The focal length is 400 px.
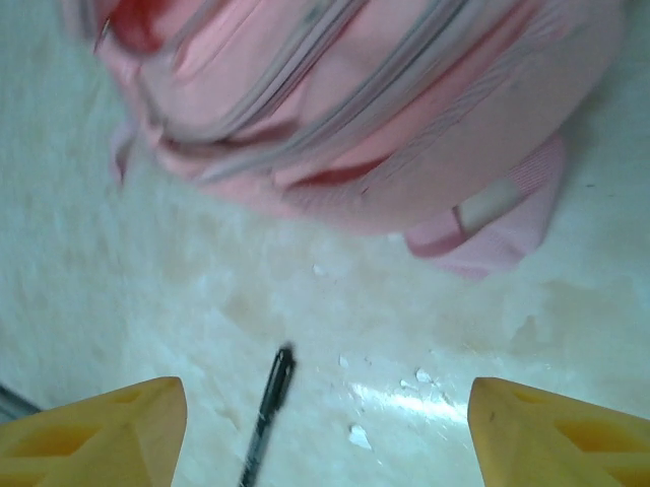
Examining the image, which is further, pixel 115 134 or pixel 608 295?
pixel 115 134

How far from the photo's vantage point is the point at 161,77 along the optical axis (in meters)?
0.210

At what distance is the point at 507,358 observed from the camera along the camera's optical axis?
0.177m

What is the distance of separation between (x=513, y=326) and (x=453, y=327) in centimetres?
2.7

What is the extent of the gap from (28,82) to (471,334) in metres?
0.577

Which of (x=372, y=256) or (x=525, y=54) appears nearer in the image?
(x=525, y=54)

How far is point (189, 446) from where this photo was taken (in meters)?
0.320

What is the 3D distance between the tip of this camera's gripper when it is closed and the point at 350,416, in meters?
0.149

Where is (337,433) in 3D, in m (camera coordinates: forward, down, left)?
(0.234, 0.109, -0.007)

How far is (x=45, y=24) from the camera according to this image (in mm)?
448

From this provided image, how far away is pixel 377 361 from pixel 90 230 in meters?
0.336

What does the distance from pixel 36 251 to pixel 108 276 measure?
0.609 ft

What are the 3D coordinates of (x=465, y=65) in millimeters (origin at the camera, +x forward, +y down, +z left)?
(144, -66, -51)

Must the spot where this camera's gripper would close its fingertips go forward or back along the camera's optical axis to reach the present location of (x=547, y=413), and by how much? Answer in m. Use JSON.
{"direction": "back", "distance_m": 0.021}

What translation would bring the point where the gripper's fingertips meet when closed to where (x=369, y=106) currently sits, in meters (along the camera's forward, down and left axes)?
(0.059, -0.089, -0.016)

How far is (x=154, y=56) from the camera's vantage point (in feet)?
0.683

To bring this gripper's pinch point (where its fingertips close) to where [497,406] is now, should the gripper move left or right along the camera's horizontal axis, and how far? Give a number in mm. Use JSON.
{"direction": "right", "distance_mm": 34}

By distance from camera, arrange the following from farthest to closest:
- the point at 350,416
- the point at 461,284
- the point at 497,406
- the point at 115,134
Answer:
the point at 115,134
the point at 350,416
the point at 461,284
the point at 497,406

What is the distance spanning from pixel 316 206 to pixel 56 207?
0.415 meters

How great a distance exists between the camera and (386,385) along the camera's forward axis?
0.213 meters

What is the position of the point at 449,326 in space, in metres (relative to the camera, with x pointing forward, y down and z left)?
(0.192, 0.038, -0.060)

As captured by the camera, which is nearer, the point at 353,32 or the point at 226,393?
the point at 353,32

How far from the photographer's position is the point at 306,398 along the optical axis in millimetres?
247

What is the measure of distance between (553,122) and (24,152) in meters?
0.593

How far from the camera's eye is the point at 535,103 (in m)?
0.136

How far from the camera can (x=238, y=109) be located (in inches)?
7.38

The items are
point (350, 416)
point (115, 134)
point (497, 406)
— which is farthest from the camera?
point (115, 134)
